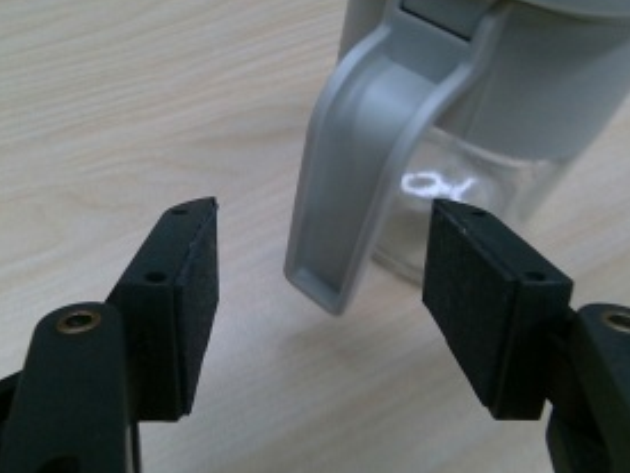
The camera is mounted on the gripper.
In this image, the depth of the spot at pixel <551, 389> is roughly 81 mm.
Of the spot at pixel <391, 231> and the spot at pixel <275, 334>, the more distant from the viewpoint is the spot at pixel <391, 231>.
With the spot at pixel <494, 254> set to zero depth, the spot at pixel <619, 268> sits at 105 mm.
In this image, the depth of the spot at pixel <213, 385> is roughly 151 mm.
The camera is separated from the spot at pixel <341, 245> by 131 mm.
